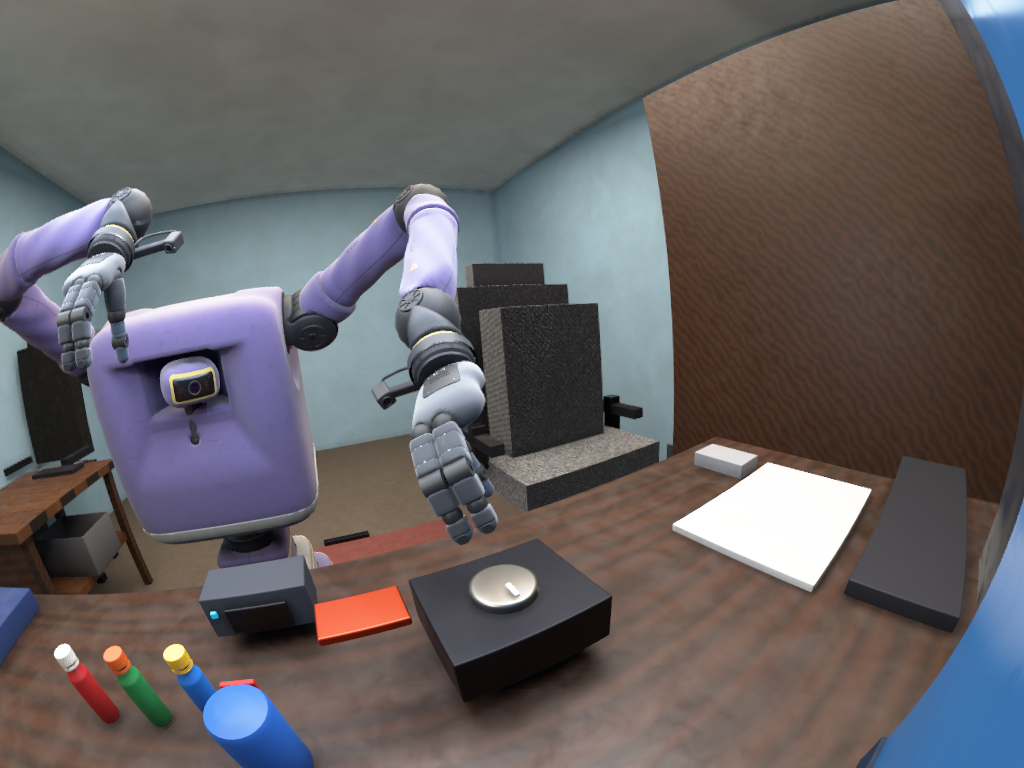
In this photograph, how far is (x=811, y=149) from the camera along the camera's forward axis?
2.340 ft

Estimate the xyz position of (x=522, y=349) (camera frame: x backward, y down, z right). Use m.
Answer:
(-1.313, -0.117, 0.036)

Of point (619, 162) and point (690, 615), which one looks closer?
point (690, 615)

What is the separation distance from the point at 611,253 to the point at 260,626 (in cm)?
283.8

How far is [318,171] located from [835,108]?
3565 mm

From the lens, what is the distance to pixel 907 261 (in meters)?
0.563

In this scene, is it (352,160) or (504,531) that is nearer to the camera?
(504,531)

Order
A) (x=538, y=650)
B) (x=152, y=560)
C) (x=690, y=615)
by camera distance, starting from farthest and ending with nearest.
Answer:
(x=152, y=560), (x=690, y=615), (x=538, y=650)

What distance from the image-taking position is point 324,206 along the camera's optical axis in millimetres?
3259

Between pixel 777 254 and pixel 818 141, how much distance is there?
375 mm

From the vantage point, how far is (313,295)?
2.043 feet

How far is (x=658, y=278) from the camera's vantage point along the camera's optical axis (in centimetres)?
232.2

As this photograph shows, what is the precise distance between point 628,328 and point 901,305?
2059 millimetres

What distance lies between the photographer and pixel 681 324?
1.294 metres

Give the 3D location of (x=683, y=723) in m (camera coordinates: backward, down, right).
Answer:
(-0.195, 0.259, 0.131)

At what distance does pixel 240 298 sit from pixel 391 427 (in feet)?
11.369

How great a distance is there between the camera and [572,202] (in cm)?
292.7

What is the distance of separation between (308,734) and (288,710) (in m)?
0.035

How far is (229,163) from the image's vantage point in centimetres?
212.3

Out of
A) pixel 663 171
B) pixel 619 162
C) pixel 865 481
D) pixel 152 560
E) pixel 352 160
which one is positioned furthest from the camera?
pixel 352 160

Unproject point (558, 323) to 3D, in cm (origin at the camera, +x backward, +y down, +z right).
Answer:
(-137.1, -21.6, 16.6)

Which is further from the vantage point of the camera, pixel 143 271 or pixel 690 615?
pixel 143 271

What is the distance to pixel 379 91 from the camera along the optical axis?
1.804 m
